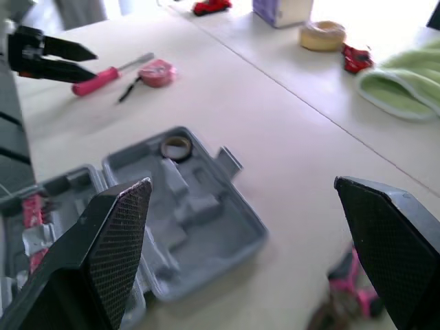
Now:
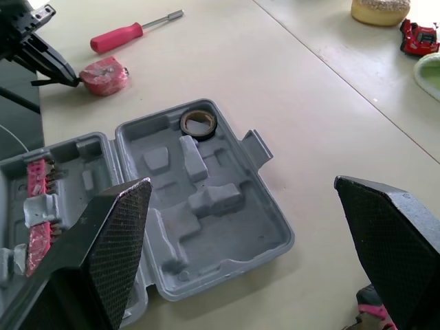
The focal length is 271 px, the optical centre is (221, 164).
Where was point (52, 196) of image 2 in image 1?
[48, 225]
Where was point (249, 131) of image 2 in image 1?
[220, 148]
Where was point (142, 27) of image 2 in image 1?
[118, 70]
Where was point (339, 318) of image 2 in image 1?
[314, 297]
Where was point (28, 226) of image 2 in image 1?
[28, 255]
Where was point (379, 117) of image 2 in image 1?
[332, 126]
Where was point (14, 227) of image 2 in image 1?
[14, 259]
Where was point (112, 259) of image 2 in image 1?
on the gripper
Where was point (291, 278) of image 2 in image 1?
[270, 268]
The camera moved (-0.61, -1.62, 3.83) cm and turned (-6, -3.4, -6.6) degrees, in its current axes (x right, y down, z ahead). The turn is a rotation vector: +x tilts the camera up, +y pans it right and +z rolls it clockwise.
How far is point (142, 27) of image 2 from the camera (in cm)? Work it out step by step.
In image 1: (118, 70)
Lens distortion: small
With the camera's turn undone = (118, 70) rotated by (6, 3.4, 6.6) degrees = (145, 28)
Parallax in x = 145 - 142 = 3 px, too small to triangulate
Depth ≈ 45.2 cm
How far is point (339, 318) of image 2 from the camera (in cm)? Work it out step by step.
In image 1: (314, 297)
Lens distortion: small
With the camera's turn undone = (314, 297) rotated by (6, 3.4, 6.6) degrees = (313, 276)
Parallax in y = 276 - 318 = -42 px
Pixels from centre = 276 - 164 = 112 px
Depth = (focal length * move down - pixels from centre * move ahead) / parallax = (271 * (-1.62) - 112 * 3.83) / (-42) = (-439.02 - 428.96) / (-42) = -867.98 / (-42) = 20.7 cm
